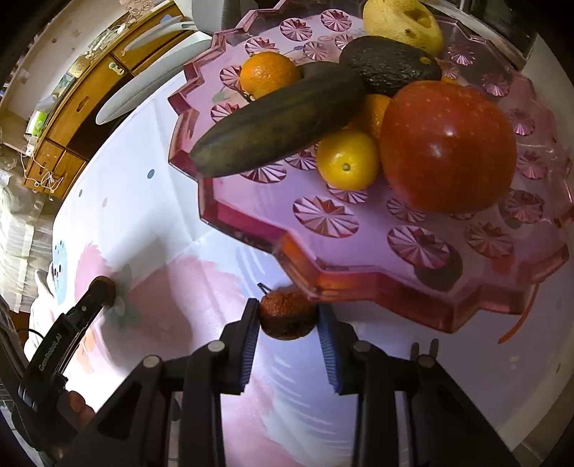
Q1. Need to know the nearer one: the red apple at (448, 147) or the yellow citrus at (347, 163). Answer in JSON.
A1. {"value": "red apple"}

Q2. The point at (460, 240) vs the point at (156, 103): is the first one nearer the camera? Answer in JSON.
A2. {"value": true}

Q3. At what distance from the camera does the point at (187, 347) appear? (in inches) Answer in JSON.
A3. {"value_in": 5.5}

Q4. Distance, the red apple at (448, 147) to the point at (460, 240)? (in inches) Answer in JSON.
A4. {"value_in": 1.8}

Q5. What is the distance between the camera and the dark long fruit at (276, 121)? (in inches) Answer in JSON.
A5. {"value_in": 2.3}

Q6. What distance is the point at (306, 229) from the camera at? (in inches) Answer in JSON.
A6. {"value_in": 2.9}

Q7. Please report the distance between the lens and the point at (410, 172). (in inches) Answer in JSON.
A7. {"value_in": 2.6}

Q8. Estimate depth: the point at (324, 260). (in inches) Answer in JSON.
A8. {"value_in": 2.5}

